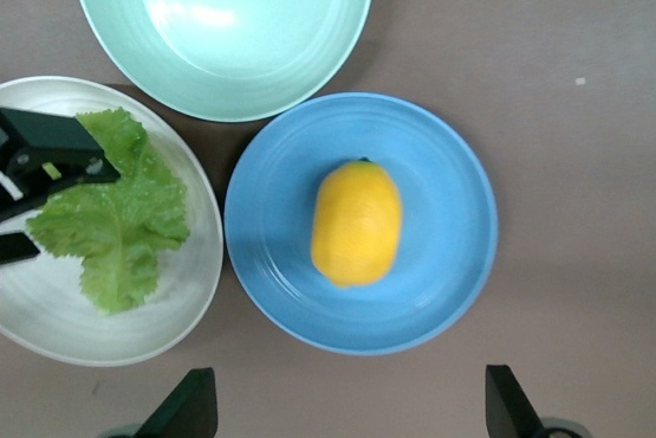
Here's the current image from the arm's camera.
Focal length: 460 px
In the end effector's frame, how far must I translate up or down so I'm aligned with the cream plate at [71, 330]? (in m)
Down: 0.063 metres
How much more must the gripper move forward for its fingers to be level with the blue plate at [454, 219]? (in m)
0.179 metres
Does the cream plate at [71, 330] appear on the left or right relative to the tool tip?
Left
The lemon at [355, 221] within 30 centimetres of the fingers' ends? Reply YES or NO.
YES
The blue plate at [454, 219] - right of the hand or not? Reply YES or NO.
YES
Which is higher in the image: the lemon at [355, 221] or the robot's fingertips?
The lemon at [355, 221]
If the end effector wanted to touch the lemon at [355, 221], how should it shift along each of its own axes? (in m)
Left: 0.004 metres, up: 0.036 metres, forward: 0.129 metres
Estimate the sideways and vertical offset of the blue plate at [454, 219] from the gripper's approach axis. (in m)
Right: 0.067 metres, up: 0.030 metres
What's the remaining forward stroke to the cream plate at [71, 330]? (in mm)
199 millimetres
